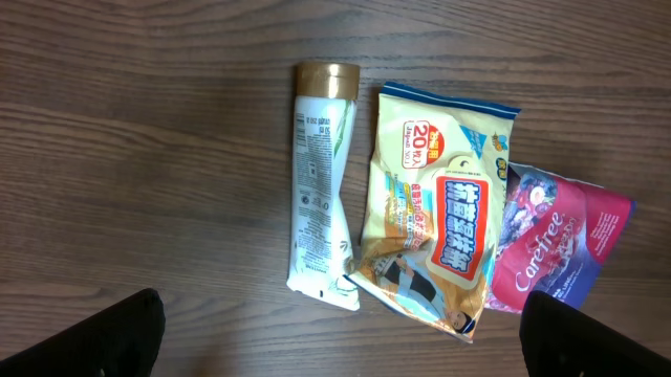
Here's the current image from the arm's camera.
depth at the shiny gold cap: 25 cm
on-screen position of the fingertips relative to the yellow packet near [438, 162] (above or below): below
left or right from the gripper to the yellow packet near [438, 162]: right
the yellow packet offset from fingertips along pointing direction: 19 cm
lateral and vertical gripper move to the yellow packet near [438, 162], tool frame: right 8 cm; down 3 cm
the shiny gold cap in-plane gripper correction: left 1 cm; up 4 cm
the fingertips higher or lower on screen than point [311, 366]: higher
